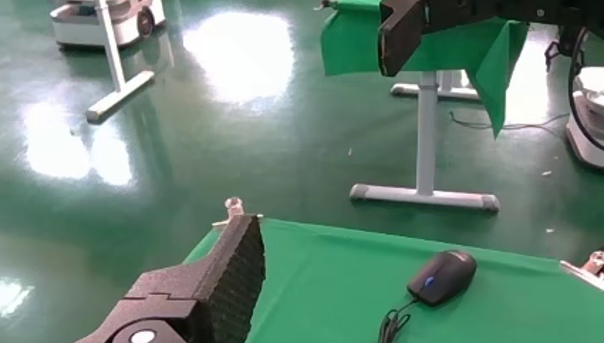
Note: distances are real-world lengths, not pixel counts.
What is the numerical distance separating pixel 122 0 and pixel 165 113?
118.9cm

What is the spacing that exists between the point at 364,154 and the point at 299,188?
1.262 ft

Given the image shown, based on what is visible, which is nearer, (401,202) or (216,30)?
(401,202)

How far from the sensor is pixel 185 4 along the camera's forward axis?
16.143 ft

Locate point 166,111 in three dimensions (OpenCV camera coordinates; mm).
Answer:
(-646, -291, 3274)

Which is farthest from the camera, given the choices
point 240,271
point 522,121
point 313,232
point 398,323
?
point 522,121

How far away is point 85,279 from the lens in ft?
7.046

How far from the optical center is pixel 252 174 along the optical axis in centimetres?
268.2

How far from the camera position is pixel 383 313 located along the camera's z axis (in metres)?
0.797

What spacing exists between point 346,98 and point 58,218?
1514 millimetres

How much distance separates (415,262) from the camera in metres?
0.886

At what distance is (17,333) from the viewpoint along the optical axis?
195.3 cm

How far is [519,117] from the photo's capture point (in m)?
2.960

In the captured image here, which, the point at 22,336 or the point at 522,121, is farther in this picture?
the point at 522,121

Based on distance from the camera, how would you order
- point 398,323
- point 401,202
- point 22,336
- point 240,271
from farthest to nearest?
point 401,202
point 22,336
point 398,323
point 240,271

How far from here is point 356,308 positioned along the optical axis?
0.810 m

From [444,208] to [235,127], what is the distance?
1199mm

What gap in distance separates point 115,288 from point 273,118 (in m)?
1.309

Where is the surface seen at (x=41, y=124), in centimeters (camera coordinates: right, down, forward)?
(-118.6, -21.2, 318.7)

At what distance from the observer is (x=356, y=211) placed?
2372mm

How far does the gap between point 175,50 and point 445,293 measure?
3486 mm

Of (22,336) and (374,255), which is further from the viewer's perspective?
(22,336)

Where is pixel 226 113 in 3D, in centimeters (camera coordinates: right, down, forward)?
(-35.4, -28.6, 322.5)
